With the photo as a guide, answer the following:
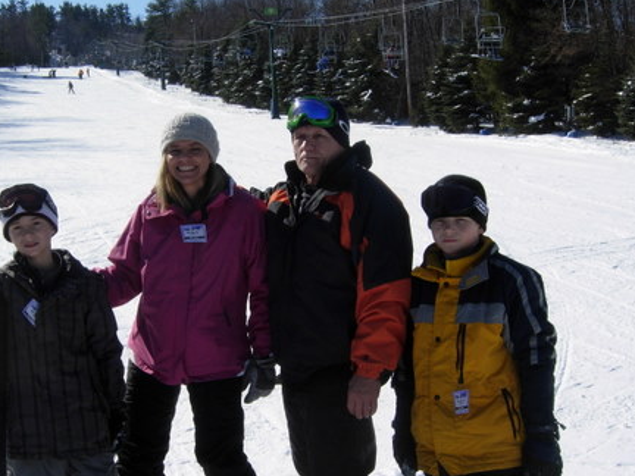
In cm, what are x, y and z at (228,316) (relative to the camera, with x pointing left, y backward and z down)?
(31, -246, 28)

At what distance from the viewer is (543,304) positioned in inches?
88.2

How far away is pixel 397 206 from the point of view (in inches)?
92.0

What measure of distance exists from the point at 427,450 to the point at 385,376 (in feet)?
1.17

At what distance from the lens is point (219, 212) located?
8.18 feet

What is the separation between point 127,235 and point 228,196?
1.51ft

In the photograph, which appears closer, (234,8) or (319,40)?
(319,40)

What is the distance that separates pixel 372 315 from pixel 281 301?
13.0 inches

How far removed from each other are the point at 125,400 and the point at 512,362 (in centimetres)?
137

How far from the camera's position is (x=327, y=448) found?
7.58 feet

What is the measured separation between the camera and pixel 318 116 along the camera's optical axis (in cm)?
243

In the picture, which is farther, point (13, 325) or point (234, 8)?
point (234, 8)

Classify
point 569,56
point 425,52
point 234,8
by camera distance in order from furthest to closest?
point 234,8 → point 425,52 → point 569,56

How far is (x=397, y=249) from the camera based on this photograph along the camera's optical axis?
2290mm

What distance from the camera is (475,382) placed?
2.27 metres

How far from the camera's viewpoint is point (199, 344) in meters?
2.42

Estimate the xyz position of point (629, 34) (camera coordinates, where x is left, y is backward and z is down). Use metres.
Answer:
(-12.07, -28.37, -7.89)

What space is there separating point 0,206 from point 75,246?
255 inches

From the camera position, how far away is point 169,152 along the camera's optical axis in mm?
2514

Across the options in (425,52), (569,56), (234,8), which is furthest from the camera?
(234,8)

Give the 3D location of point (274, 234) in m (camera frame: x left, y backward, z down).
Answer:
(0.15, -2.46, -0.01)

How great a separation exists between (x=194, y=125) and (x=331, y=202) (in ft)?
1.94

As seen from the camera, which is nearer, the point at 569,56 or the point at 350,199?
the point at 350,199
